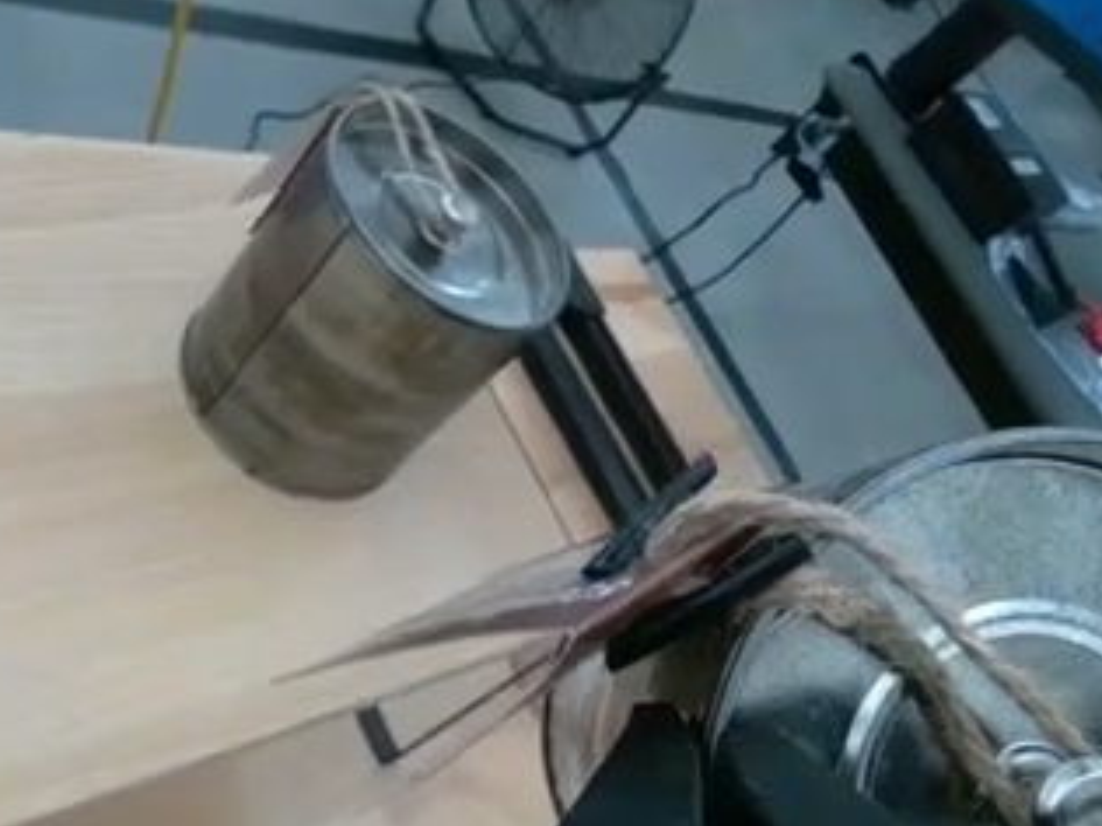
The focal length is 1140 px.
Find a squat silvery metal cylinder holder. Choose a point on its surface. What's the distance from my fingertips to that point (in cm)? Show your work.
Where the fingertips would meet: at (691, 750), depth ≈ 11.0 cm
Squat silvery metal cylinder holder: at (393, 281), depth ≈ 27.5 cm
Ahead = object depth - fingertip depth = 27.5 - 11.0 = 16.5 cm
Right of the fingertips ≈ -5.7 cm
Down from the fingertips ≈ -8.5 cm
Straight-line distance = √(ahead² + right² + down²) = √(16.5² + (-5.7)² + (-8.5)²) = 19.4 cm
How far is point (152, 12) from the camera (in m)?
1.92
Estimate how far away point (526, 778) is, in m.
0.54
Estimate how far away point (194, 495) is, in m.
0.31
